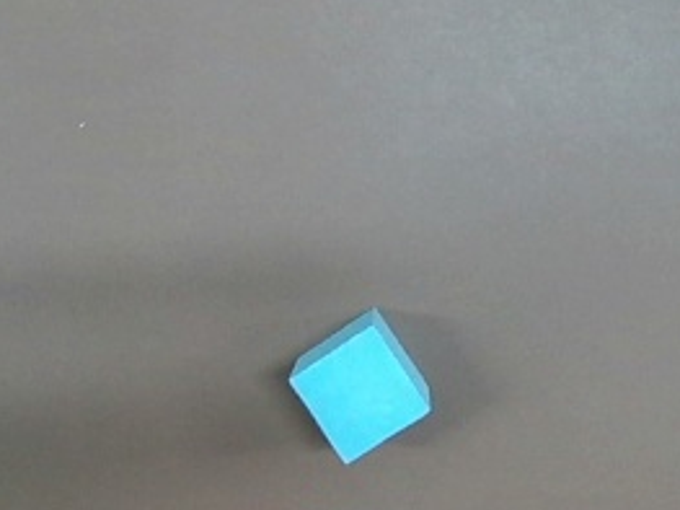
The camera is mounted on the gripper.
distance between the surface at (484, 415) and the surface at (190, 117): 10.2 inches
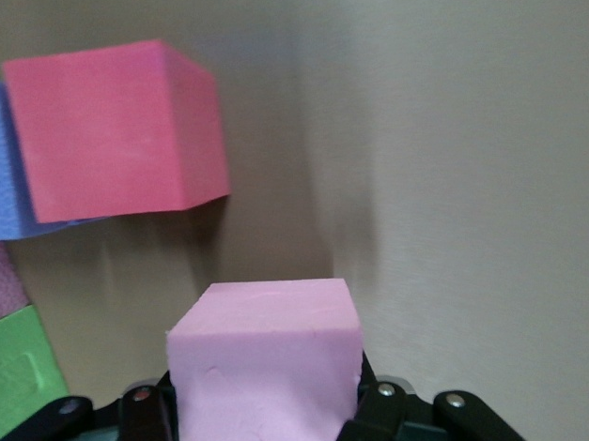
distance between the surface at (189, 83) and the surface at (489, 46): 5.4 inches
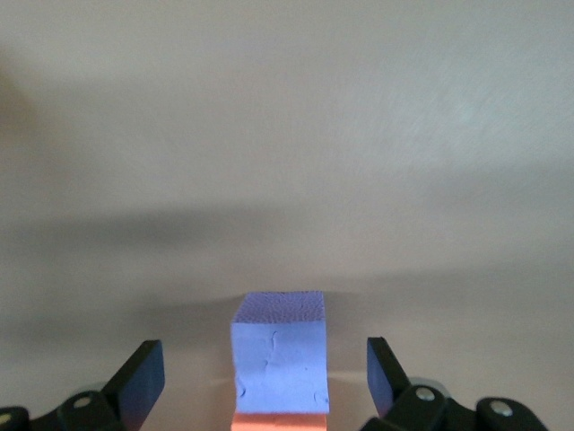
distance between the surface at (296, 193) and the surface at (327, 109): 2.6 inches
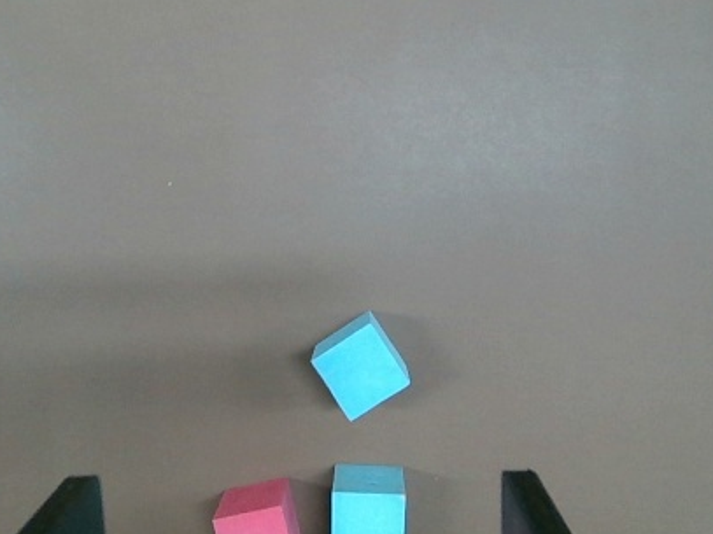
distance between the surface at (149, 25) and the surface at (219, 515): 16.8 inches
